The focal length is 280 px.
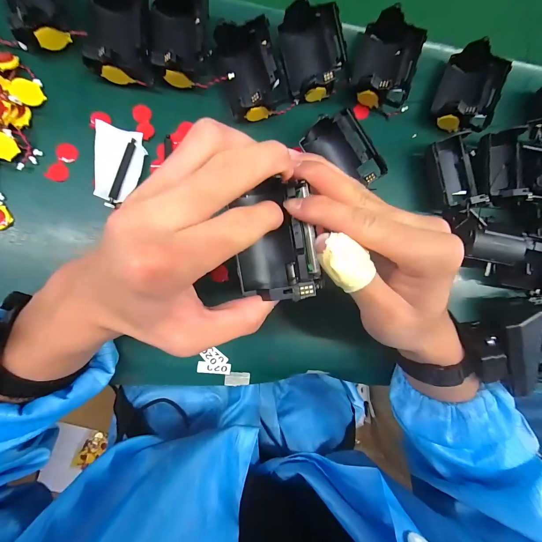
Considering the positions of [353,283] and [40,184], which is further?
[40,184]

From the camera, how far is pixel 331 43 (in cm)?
25.6

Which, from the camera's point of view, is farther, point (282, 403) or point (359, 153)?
point (282, 403)

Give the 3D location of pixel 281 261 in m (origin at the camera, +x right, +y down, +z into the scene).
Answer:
(0.007, -0.006, 0.179)

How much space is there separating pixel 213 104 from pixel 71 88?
0.119m

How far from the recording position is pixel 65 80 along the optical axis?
23.9 cm

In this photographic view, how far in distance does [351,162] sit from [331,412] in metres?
0.369

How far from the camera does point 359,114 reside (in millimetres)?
284

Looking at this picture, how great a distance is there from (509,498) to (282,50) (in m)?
0.443

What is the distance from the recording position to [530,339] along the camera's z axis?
19.3cm

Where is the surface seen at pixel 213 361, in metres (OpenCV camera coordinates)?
(-0.053, 0.085, 0.259)

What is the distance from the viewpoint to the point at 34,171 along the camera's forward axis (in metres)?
0.236

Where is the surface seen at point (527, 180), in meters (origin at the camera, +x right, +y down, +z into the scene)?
(0.268, -0.094, 0.290)

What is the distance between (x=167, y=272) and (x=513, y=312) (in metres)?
0.229

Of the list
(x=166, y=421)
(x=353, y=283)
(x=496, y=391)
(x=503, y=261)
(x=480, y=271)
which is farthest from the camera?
(x=166, y=421)

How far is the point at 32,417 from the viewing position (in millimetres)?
175

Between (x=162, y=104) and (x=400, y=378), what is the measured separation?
0.340m

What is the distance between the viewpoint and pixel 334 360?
0.279m

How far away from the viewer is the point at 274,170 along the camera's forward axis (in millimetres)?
136

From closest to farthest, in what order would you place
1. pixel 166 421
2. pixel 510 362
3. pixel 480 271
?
pixel 510 362 < pixel 480 271 < pixel 166 421

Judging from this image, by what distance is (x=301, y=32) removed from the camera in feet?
0.836

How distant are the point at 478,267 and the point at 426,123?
16.9cm

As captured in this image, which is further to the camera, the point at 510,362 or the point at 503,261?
the point at 503,261
